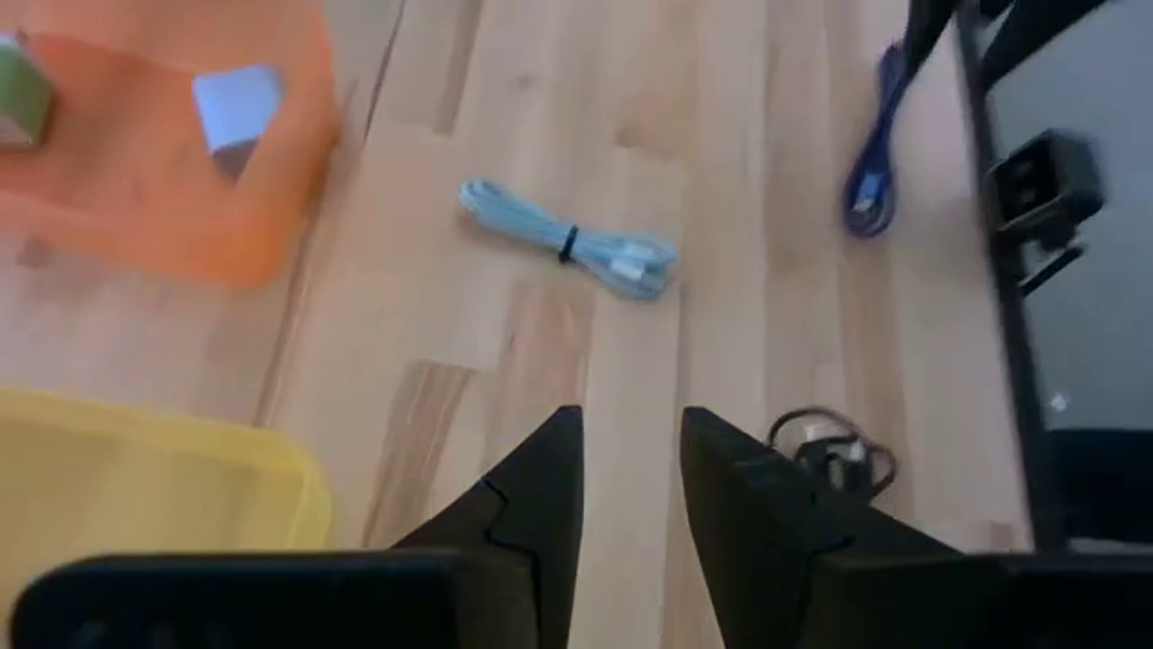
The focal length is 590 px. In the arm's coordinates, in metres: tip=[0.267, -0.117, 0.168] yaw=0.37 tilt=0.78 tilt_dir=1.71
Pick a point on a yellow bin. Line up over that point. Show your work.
Yellow bin: at (127, 480)
Spot straight below the gripper: (523, 517)
Error right in the image: about -0.166 m
Error up in the image: about 0.011 m
Image right, in the arm's axes = (cos(yaw), sin(yaw)) = (cos(0.37), sin(0.37)) = (0.932, 0.362)
Image up, in the arm's axes = (-sin(yaw), cos(yaw)) = (-0.362, 0.932)
Move = error right * image right + error up * image up = -0.166 * (0.932, 0.362) + 0.011 * (-0.362, 0.932) = (-0.159, -0.050) m
Goal = tip + move = (0.267, -0.117) + (-0.159, -0.050) = (0.108, -0.167) m
Length of the move = sqrt((-0.159)^2 + (-0.050)^2) = 0.167 m
Lined up already (within 0.02 m)? 0.167 >= 0.02, so no
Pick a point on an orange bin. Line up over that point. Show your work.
Orange bin: at (121, 191)
Spot straight below the gripper: (523, 517)
Error right in the image: about -0.202 m
Error up in the image: about 0.146 m
Image right, in the arm's axes = (cos(yaw), sin(yaw)) = (cos(0.37), sin(0.37)) = (0.932, 0.362)
Image up, in the arm's axes = (-sin(yaw), cos(yaw)) = (-0.362, 0.932)
Move = error right * image right + error up * image up = -0.202 * (0.932, 0.362) + 0.146 * (-0.362, 0.932) = (-0.241, 0.063) m
Goal = tip + move = (0.267, -0.117) + (-0.241, 0.063) = (0.026, -0.054) m
Length of the move = sqrt((-0.241)^2 + 0.063^2) = 0.249 m
Lined up already (within 0.02 m)? 0.249 >= 0.02, so no
